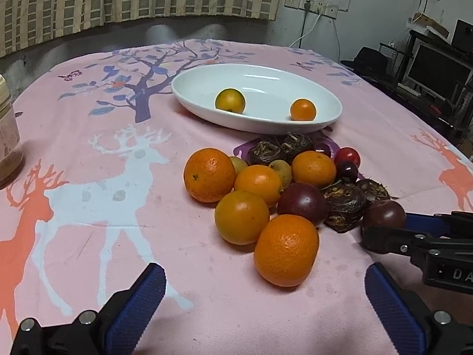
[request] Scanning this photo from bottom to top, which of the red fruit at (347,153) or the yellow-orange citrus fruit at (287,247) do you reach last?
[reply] the red fruit
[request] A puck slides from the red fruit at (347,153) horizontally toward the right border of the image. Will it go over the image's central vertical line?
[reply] no
